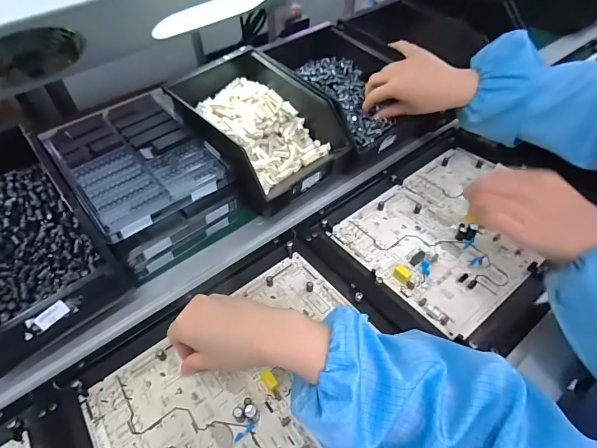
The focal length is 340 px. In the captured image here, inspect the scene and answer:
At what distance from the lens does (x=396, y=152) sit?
22.52 inches

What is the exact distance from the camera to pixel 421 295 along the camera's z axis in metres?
0.411

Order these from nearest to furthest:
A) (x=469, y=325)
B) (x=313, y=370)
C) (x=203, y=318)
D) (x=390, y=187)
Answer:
1. (x=313, y=370)
2. (x=203, y=318)
3. (x=469, y=325)
4. (x=390, y=187)

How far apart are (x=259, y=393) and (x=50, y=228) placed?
0.317m

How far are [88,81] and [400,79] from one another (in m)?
1.471

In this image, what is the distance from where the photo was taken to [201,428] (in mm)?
320

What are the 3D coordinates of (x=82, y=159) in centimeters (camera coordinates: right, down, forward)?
(-28.2, -8.5, 42.5)

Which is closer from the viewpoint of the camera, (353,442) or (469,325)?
(353,442)

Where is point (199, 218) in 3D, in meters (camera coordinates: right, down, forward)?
(-0.129, -0.007, 0.437)

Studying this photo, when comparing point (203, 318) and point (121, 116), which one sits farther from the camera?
point (121, 116)

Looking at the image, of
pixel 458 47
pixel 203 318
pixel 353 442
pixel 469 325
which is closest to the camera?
pixel 353 442

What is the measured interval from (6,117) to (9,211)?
3.298 feet

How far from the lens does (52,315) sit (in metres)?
0.328

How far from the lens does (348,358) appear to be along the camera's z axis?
25.9 cm

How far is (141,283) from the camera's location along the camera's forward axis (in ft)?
1.345

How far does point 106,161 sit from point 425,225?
43.5cm

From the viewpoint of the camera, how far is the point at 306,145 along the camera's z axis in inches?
20.22

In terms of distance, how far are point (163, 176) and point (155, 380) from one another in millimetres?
239

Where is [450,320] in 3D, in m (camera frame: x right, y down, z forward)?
(0.163, 0.105, 0.391)

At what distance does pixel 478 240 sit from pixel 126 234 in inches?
16.91

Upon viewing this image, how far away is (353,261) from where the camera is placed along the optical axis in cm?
44.0

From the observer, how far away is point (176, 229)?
0.422 metres

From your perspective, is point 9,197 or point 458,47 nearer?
point 9,197
